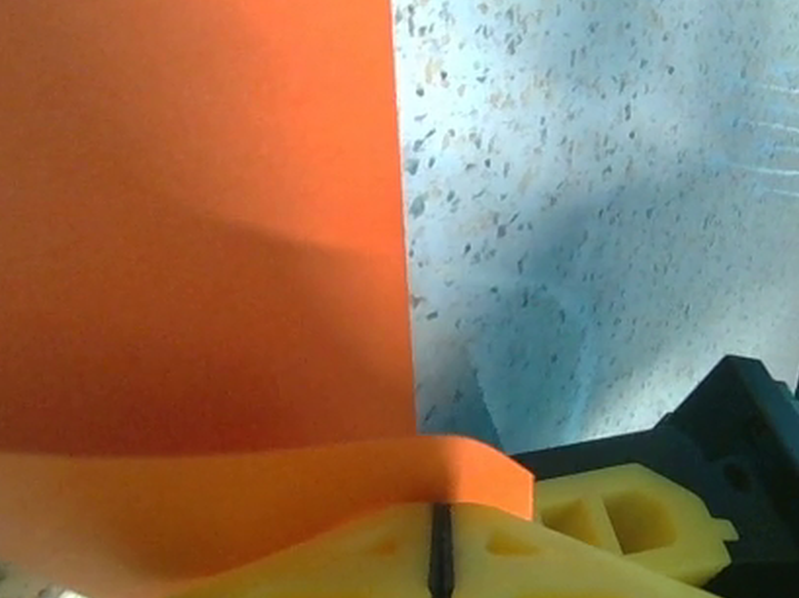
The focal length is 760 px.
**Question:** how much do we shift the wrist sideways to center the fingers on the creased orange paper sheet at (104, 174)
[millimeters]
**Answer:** Left: 33 millimeters.

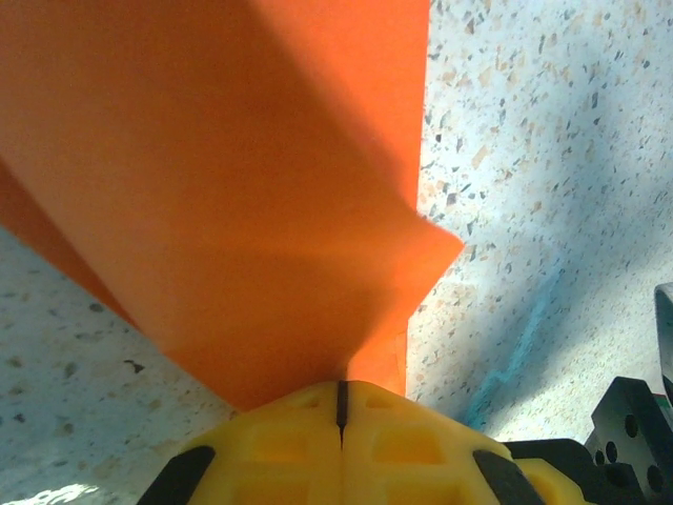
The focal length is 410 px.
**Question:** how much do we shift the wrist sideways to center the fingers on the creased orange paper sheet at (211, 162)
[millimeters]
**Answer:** Left: 18 millimeters.

